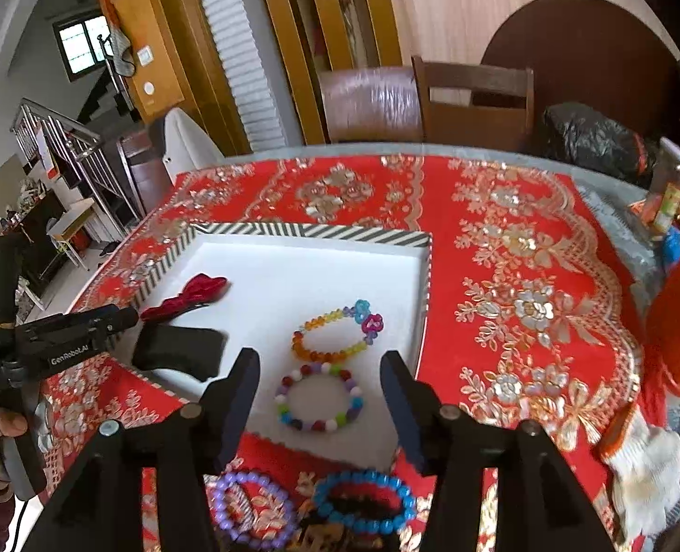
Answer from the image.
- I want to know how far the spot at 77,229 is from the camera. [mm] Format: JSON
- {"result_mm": 1721}
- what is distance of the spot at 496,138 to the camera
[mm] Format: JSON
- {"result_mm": 729}
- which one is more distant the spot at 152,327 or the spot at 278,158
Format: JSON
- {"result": "spot at 278,158"}
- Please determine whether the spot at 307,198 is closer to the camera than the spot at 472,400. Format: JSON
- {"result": false}
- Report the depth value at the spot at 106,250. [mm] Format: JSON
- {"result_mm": 2052}
